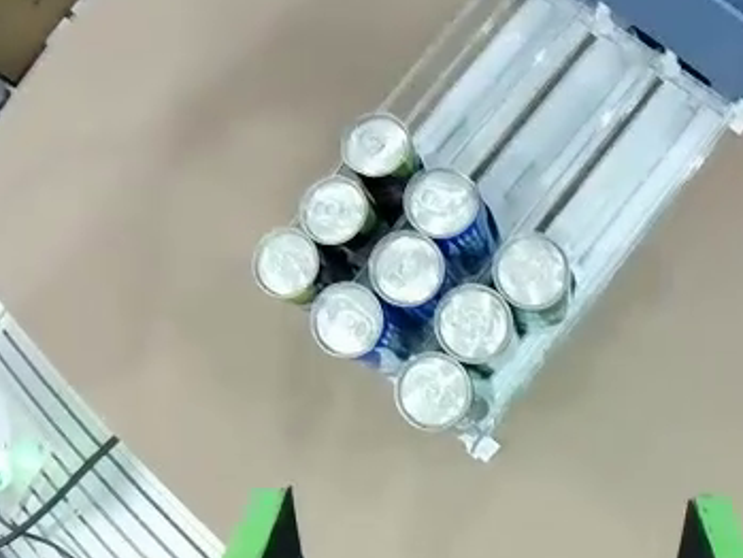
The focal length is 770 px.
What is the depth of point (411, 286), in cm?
52.3
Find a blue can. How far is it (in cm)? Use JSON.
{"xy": [446, 207], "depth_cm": 53.1}
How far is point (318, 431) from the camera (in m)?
0.663
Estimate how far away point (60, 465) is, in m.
0.832
